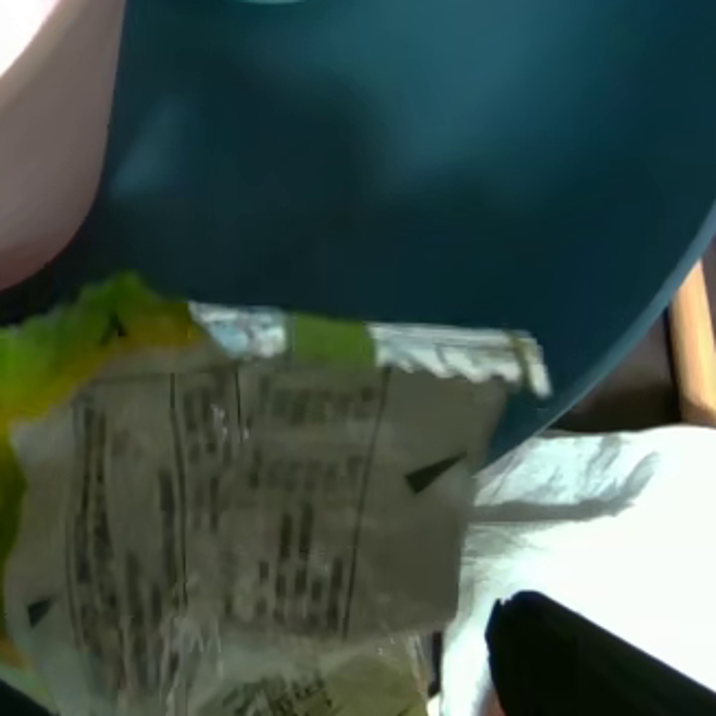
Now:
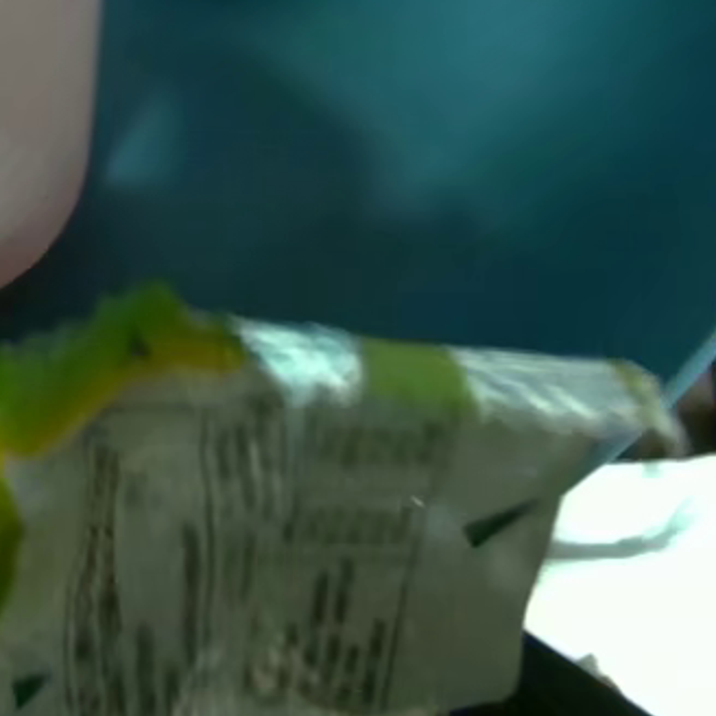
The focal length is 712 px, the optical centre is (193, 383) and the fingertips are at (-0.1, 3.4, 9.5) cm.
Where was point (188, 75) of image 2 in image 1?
[191, 86]
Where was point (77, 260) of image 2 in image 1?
[92, 255]
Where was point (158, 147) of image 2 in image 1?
[166, 150]
